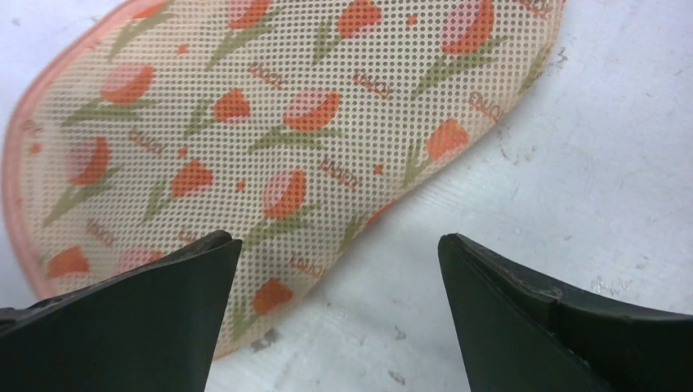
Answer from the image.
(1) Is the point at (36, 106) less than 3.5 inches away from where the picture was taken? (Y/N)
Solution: N.
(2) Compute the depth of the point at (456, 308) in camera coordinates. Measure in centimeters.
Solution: 13.0 centimeters.
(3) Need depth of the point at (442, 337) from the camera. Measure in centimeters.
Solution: 19.6 centimeters.
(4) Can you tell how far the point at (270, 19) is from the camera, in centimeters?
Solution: 18.4 centimeters.
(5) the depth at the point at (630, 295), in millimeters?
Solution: 180 millimeters.
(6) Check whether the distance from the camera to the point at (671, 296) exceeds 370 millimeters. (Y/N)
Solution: N.
